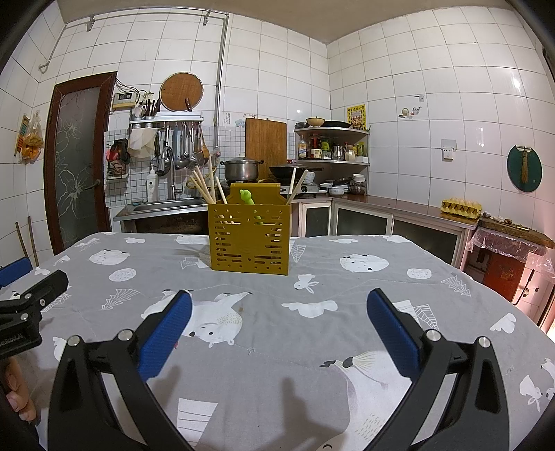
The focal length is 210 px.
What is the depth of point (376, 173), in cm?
186.3
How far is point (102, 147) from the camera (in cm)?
113.6
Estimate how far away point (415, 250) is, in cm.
49.6
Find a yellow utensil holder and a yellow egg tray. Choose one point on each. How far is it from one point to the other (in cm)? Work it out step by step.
Yellow utensil holder: pixel (249, 237), depth ~ 38.4 cm
Yellow egg tray: pixel (453, 205), depth ~ 106.3 cm
Gap across the image ~ 123.4 cm
Depth gap = 106.3 - 38.4 = 67.9 cm
Distance = sqrt(gap across the image**2 + depth gap**2) = sqrt(123.4**2 + 67.9**2) = 140.8 cm
